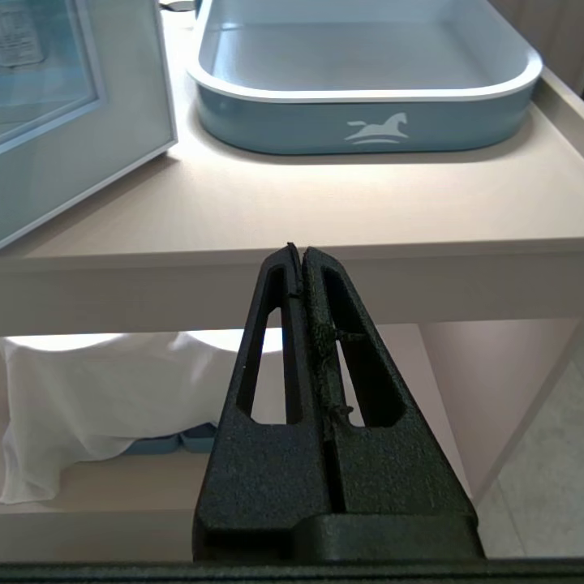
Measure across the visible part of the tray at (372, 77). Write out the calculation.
Actual size ≈ 31.4 cm
Opposite edges: (192, 77), (538, 77)
Apparent size = 538 − 192 = 346 px
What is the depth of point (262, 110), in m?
0.467
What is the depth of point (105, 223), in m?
0.427
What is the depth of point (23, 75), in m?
0.501
